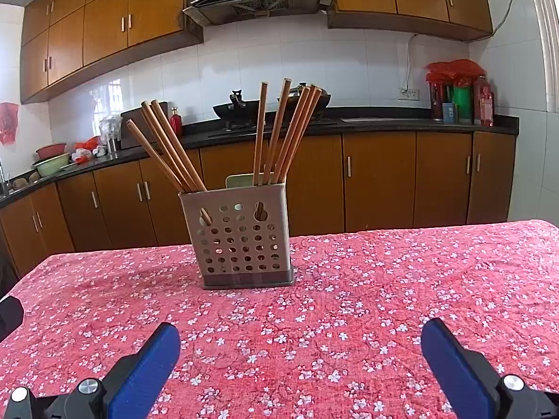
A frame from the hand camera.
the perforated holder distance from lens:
370 mm
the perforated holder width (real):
128 mm
